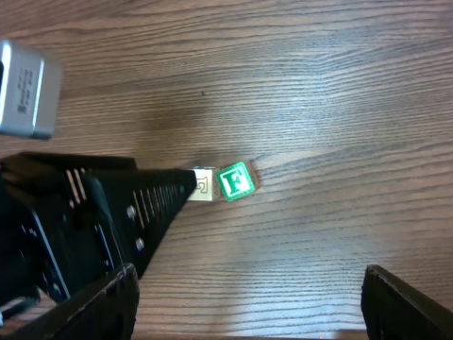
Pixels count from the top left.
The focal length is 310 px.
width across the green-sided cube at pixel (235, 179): 1.2 inches
